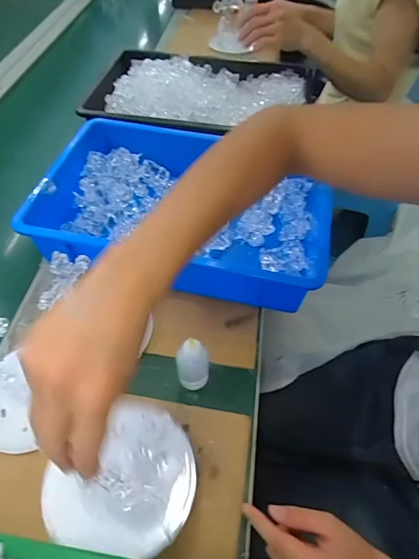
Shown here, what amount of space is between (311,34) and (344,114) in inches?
20.59

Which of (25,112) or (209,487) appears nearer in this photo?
(209,487)

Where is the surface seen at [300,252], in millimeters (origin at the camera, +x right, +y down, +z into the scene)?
(135, -41, 557)

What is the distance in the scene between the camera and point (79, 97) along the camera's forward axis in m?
1.661

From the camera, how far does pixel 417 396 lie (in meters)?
0.501

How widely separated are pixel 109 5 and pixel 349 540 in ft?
6.572

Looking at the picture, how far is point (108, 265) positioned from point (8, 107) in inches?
50.32

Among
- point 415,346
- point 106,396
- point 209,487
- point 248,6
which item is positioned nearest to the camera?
point 106,396

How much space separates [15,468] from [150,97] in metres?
0.608

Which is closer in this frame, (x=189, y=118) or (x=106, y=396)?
(x=106, y=396)

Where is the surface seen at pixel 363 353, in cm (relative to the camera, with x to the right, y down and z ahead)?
(25.1, 12.1, 61.2)

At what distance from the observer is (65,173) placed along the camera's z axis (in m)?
0.603

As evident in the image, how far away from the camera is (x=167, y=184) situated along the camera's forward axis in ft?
2.138

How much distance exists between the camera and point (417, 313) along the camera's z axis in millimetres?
1039

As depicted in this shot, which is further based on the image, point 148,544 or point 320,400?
point 320,400

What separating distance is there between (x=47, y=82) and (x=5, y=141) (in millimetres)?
345

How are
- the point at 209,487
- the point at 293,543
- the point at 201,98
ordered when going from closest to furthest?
1. the point at 293,543
2. the point at 209,487
3. the point at 201,98

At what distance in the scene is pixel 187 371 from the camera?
1.392ft

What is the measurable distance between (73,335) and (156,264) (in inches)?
2.72

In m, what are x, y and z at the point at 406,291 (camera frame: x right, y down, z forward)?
(0.599, 0.037, 1.137)

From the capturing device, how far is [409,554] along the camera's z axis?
0.441 metres

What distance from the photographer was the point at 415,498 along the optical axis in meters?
0.472

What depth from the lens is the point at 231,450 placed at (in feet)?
1.360
